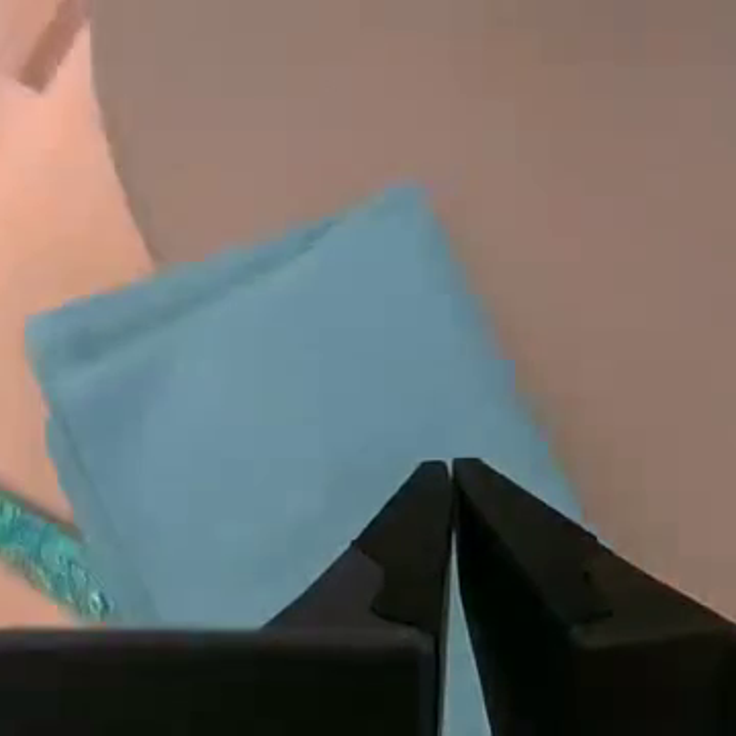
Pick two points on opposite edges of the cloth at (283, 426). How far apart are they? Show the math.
True span ~ 12.6 cm
Edges: (72, 502), (496, 350)
Span in the image = sqrt((496 - 72)**2 + (502 - 350)**2) = 450 px
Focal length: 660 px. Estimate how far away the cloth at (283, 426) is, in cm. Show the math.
Distance = focal length * true span / span in the image = 660 * 12.6 / 450 = 18.5 cm
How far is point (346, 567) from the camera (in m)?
0.07
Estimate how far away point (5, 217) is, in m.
0.20
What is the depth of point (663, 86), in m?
0.19
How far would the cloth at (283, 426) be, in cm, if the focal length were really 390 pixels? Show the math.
Distance = focal length * true span / span in the image = 390 * 12.6 / 450 = 10.9 cm
